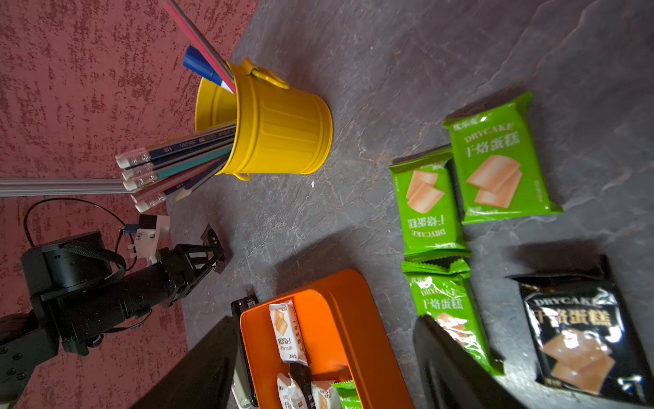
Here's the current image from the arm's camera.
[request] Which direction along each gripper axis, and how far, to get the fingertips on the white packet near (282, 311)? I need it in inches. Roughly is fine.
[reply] Left 2 in; down 7 in; forward 6 in.
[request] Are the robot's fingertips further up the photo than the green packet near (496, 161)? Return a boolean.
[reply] False.
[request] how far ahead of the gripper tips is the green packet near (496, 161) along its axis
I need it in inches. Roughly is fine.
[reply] Approximately 3 in.
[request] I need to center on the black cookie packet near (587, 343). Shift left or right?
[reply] Right.
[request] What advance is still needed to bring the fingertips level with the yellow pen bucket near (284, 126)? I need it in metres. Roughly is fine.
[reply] Approximately 0.16 m.
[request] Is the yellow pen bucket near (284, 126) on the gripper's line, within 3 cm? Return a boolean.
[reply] False
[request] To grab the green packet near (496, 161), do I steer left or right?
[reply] Right.
